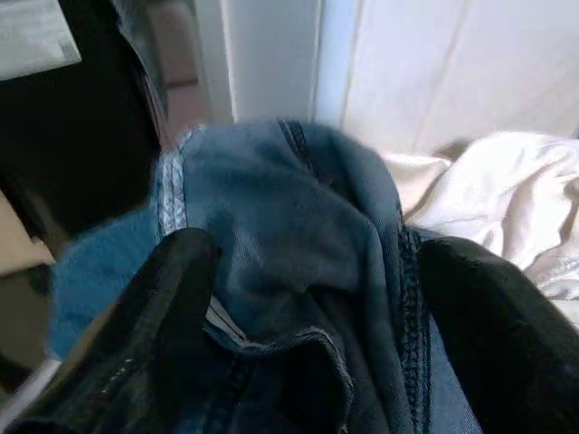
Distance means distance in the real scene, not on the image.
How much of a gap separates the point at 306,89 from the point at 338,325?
0.333 feet

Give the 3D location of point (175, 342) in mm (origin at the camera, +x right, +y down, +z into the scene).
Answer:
(-21, 24, 68)

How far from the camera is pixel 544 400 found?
5.8 cm

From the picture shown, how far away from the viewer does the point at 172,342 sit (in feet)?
0.22

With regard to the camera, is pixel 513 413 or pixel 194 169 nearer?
pixel 513 413

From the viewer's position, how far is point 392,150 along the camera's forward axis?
0.641 feet

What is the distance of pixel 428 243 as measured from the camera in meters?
0.10

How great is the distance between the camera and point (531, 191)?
0.17 m

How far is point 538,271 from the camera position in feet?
0.54

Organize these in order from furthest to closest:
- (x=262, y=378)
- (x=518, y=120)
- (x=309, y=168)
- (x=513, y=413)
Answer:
(x=518, y=120), (x=309, y=168), (x=262, y=378), (x=513, y=413)

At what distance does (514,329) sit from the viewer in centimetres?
6.5

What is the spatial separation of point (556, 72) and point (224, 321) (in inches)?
8.56

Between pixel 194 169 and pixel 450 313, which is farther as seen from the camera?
pixel 194 169

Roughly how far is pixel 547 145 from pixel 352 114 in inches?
3.71

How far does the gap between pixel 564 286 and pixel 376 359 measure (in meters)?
0.10

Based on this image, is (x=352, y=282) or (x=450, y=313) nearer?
(x=450, y=313)

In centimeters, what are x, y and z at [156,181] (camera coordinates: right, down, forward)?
(-5.3, -1.2, 14.7)

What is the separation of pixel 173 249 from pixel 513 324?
0.07 meters

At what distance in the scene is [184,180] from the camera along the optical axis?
0.15m

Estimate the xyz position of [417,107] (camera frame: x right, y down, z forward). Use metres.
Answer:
(0.062, -0.051, 0.178)

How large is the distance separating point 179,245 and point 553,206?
170 mm

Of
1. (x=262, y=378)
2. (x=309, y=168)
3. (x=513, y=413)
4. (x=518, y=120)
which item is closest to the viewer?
(x=513, y=413)

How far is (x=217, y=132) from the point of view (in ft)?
0.55
